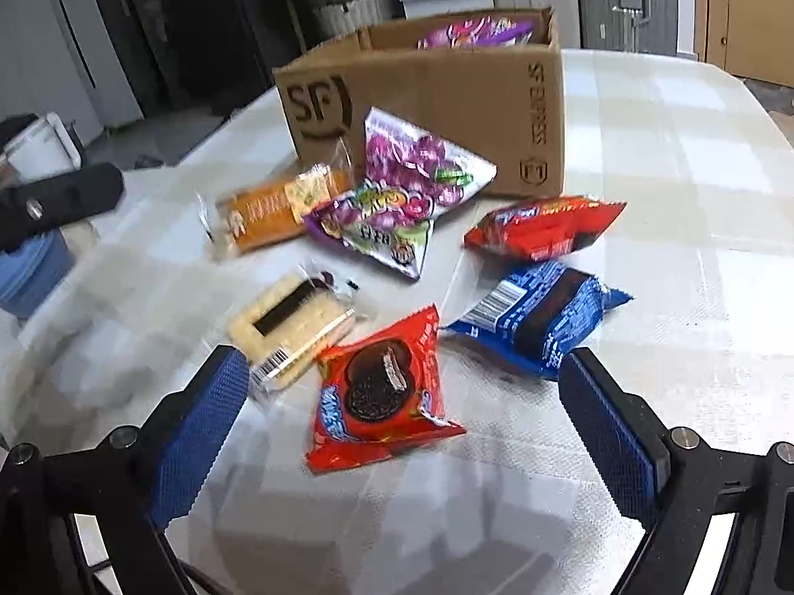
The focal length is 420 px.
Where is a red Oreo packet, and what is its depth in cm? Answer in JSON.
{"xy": [561, 226], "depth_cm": 18.2}
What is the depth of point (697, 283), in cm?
18.8
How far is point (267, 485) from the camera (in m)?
0.157
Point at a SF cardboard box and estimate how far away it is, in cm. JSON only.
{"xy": [494, 101], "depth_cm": 22.7}
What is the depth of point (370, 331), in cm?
21.4
